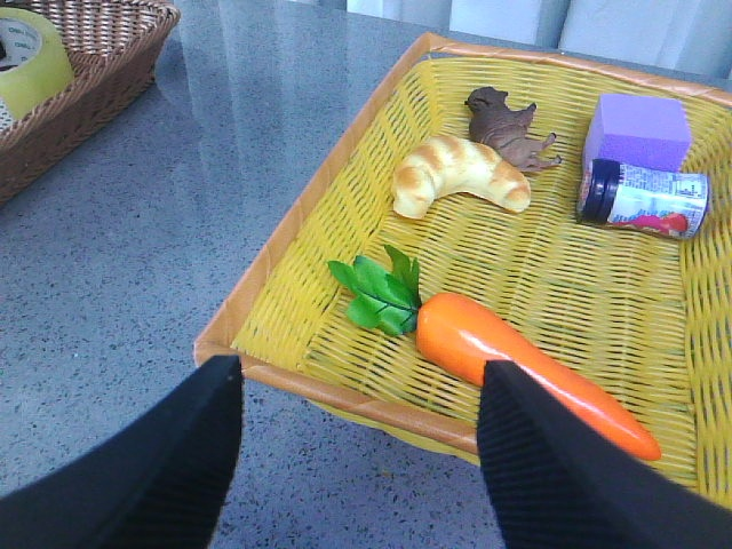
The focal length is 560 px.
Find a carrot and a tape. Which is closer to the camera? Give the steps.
Carrot: at (461, 334), depth ≈ 30.7 cm
Tape: at (37, 71), depth ≈ 46.0 cm
Compare the depths: 30.7 < 46.0
Answer: carrot
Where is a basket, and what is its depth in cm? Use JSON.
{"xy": [631, 308], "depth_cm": 37.0}
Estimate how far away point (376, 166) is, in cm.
41.4
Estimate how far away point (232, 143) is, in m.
0.502
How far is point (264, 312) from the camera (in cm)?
29.1
